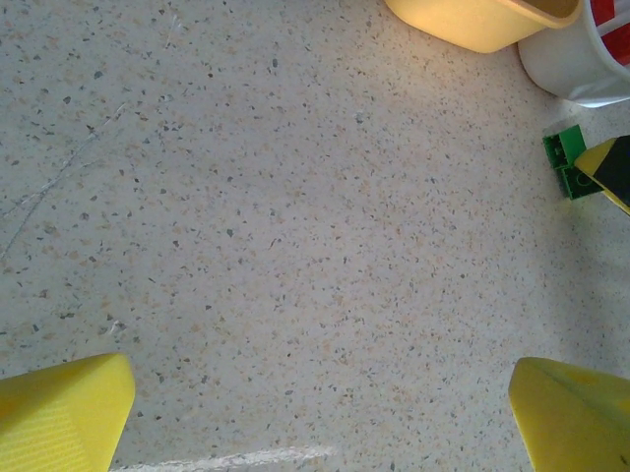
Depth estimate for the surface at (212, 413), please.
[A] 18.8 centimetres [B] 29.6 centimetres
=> [A] 18.8 centimetres
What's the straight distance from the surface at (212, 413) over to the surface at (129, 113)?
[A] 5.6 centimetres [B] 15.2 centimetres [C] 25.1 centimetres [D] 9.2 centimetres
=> [B] 15.2 centimetres
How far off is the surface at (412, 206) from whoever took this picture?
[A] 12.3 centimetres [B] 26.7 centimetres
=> [B] 26.7 centimetres
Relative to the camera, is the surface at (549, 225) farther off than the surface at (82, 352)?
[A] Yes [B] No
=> [A] Yes
